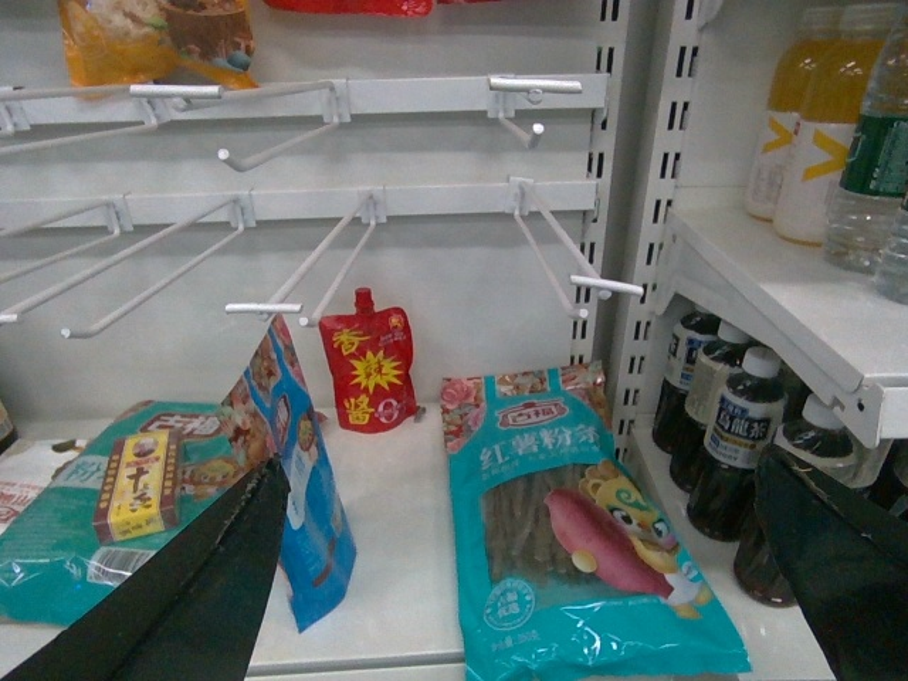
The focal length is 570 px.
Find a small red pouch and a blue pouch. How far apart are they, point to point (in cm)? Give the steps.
Small red pouch: at (368, 363), depth ≈ 64.3 cm
Blue pouch: at (305, 497), depth ≈ 43.7 cm
Difference in the image plane ≈ 10.1 cm
Depth difference = 64.3 - 43.7 = 20.6 cm
Straight-line distance = sqrt(difference in the image plane^2 + depth difference^2) = sqrt(10.1^2 + 20.6^2) = 22.9 cm
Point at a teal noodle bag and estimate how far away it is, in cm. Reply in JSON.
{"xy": [576, 525], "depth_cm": 48.0}
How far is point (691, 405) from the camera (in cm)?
61.8
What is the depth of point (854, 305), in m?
0.397
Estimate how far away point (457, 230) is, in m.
0.618
